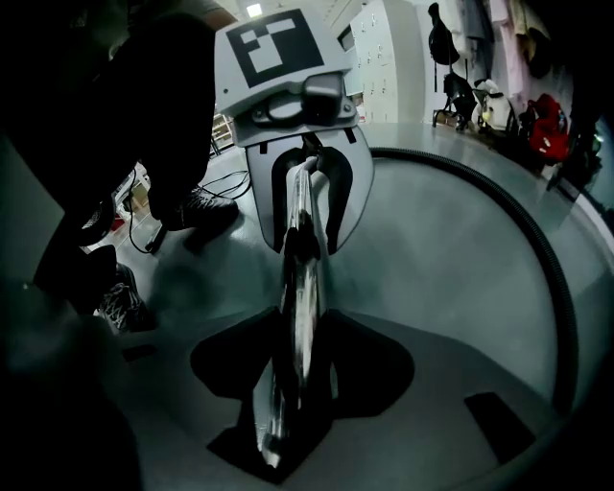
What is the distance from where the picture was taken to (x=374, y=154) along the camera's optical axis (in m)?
0.437

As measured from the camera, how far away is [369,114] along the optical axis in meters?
1.763

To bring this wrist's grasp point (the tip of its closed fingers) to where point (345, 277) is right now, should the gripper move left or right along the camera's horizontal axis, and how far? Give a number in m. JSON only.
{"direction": "right", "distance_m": 0.066}

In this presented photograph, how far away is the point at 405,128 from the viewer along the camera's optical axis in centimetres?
79.0

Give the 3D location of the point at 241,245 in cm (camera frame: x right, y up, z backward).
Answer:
(-13.5, -1.1, -29.6)

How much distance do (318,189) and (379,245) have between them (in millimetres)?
222

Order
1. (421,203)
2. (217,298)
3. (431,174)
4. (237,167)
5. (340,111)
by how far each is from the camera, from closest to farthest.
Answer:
1. (340,111)
2. (217,298)
3. (421,203)
4. (431,174)
5. (237,167)

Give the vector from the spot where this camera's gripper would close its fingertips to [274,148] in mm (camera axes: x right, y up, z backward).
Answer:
(-17, 130, -1)

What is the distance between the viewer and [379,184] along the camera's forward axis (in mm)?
328

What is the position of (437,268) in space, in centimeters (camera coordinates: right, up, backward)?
(19.5, -4.1, -16.5)

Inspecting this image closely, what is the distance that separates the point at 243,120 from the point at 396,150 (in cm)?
53.3

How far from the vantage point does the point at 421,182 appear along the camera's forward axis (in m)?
0.301

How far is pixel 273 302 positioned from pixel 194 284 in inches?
7.66

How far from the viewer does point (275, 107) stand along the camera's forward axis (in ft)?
0.304

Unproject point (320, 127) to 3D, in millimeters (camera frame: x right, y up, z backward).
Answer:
(13, 91, -99)

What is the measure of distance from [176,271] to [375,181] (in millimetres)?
564

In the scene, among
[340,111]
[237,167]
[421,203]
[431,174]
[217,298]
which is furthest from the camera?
[237,167]

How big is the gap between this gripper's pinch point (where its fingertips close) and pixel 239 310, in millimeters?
143

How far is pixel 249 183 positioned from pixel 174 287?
0.420 m

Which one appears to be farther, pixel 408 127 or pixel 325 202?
pixel 408 127

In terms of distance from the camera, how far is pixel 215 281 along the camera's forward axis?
24.7 centimetres

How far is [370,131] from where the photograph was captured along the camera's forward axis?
2.496 ft

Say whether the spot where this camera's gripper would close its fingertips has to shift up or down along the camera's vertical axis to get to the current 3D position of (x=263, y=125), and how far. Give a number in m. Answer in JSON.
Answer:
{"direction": "up", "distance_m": 0.147}

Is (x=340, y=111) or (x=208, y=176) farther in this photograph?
(x=208, y=176)

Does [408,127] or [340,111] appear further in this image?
[408,127]

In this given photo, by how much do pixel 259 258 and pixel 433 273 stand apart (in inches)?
11.14

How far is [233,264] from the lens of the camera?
0.265 m
